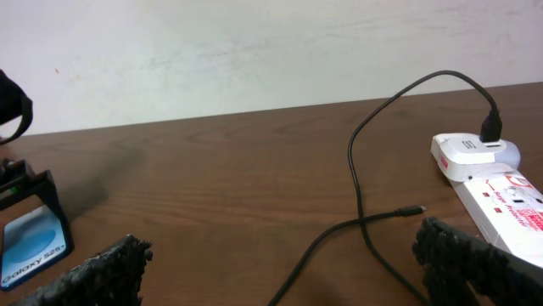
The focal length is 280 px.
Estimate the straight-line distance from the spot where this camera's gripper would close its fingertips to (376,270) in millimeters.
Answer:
204

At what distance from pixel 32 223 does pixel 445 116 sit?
67.2 centimetres

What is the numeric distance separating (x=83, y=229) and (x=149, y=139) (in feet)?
0.847

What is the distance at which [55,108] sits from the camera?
2.468 feet

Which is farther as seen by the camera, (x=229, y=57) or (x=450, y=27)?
(x=229, y=57)

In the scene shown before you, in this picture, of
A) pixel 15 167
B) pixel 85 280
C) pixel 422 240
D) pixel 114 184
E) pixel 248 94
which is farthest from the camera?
pixel 248 94

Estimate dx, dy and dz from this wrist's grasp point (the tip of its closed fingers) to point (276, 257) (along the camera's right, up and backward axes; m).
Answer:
(0.008, -0.075, -0.192)

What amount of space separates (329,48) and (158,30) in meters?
0.362

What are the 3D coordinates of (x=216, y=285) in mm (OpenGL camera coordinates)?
(-52, -133, -273)

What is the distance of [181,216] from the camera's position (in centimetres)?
36.9

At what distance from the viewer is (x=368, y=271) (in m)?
0.255

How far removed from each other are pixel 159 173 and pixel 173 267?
0.209 m

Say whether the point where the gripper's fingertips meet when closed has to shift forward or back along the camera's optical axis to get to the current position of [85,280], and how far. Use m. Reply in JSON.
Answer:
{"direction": "back", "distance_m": 0.028}

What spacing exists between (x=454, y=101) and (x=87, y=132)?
2.737 ft

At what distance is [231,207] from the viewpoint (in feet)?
1.202

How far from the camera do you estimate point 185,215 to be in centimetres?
37.0

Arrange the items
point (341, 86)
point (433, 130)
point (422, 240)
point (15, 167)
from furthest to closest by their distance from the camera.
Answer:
1. point (341, 86)
2. point (433, 130)
3. point (15, 167)
4. point (422, 240)

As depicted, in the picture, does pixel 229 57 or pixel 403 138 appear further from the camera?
pixel 229 57

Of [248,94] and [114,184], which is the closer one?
[114,184]

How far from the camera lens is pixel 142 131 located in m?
0.645

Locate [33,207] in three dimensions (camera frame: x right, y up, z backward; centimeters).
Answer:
(-38.5, -9.2, -44.6)

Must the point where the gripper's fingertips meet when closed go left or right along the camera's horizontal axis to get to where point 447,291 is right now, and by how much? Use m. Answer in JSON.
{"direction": "right", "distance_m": 0.053}

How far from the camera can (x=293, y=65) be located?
566mm

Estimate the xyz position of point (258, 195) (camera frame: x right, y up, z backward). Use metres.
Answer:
(-0.014, -0.060, -0.377)

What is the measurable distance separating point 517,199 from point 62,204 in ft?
1.982

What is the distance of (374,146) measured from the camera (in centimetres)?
42.6

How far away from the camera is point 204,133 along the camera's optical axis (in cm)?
57.6
